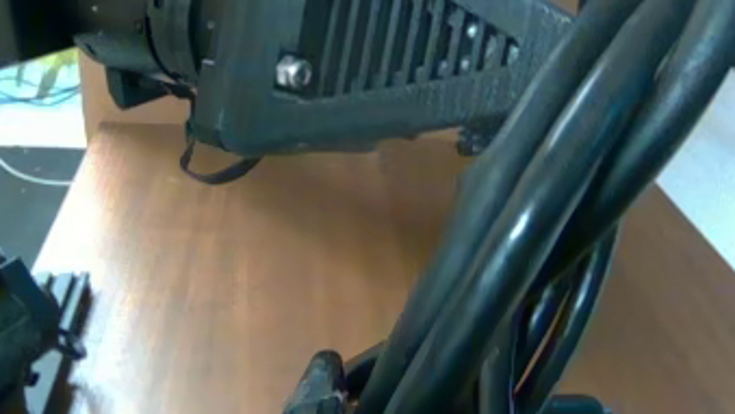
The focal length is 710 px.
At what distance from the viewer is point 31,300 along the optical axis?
0.464m

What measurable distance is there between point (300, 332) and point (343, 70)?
0.562m

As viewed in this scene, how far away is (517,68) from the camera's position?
0.140 meters

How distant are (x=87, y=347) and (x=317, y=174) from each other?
1.278ft

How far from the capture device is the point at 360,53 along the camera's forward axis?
0.155 meters

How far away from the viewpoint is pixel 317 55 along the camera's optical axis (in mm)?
158

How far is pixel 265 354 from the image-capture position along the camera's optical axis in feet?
2.179

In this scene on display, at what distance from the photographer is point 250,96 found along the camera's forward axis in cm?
15.9

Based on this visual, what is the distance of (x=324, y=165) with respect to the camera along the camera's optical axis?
0.969 metres

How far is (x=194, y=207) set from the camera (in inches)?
33.24

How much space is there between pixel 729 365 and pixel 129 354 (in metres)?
0.593

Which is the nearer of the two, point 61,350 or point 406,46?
point 406,46

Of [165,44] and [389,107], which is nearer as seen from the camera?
[389,107]

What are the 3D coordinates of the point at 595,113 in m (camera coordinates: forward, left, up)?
(0.074, -0.025, 0.010)

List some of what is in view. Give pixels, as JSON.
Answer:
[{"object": "cords", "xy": [621, 128]}]

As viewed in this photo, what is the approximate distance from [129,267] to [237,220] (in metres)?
0.141

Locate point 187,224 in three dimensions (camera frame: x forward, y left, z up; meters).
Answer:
(0.818, 0.204, -0.018)

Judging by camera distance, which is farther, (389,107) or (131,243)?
(131,243)
